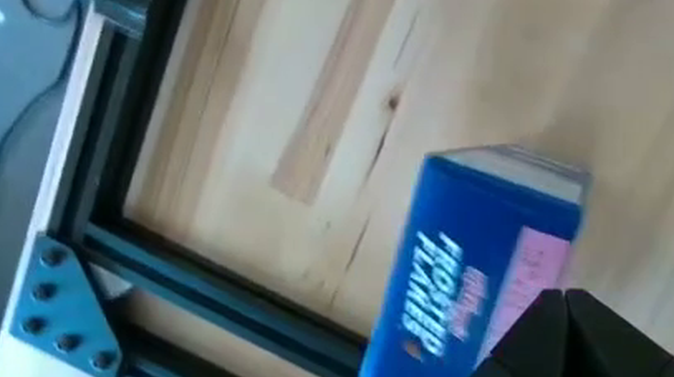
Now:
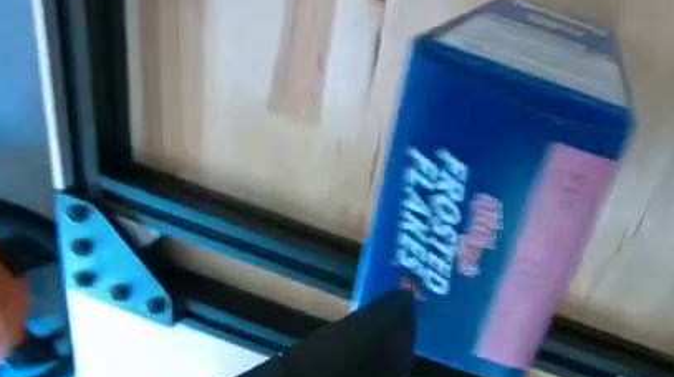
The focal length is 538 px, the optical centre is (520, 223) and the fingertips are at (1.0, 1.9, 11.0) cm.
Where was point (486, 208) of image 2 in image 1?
[472, 279]
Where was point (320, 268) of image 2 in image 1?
[283, 335]
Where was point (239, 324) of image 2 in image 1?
out of view
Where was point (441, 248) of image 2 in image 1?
[437, 313]
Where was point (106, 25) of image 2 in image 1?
[142, 95]
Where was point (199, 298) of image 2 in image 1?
[150, 357]
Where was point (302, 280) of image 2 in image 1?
[261, 345]
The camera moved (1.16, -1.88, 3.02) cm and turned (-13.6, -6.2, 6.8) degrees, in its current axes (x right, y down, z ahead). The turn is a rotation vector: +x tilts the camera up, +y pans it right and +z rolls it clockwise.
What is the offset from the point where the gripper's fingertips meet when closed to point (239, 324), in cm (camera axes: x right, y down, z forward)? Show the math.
Same point in image 1: out of view, so can't triangulate
Estimated depth ≈ 28.1 cm
Right of the camera ≈ -14.8 cm
Down from the camera ≈ 5.4 cm
Offset = (right, down, depth) − fingertips = (-14.8, 5.4, 28.1) − (1.0, 1.9, 11.0) = (-15.8, 3.5, 17.1) cm
Is that point where the fingertips would close? no
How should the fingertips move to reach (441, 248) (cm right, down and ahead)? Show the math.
Same point in image 1: (437, 313)
Lens distortion: small
Without the rotation = (437, 313) rotated by (13.6, 6.2, -6.8) degrees = (500, 190)
Shift in x = 500 − 441 = 59 px
Pixels from centre = 500 − 520 = -20 px
Depth = (focal length × move right − pixels from centre × move ahead) ÷ shift = (538 × 1.16 − (-20) × 3.02) ÷ 59 = (624.08 − (-60.4)) ÷ 59 = 684.48 ÷ 59 = 11.6 cm
Right of the camera = (x − centre x) × depth ÷ focal length = (441 − 520) × 11.6 ÷ 538 = -1.7 cm
Down from the camera = (y − centre y) × depth ÷ focal length = (248 − 223) × 11.6 ÷ 538 = 0.5 cm
Offset = (right, down, depth) − fingertips = (-1.7, 0.5, 11.6) − (1.0, 1.9, 11.0) = (-2.7, -1.4, 0.6) cm
Is that point where the fingertips would close? maybe
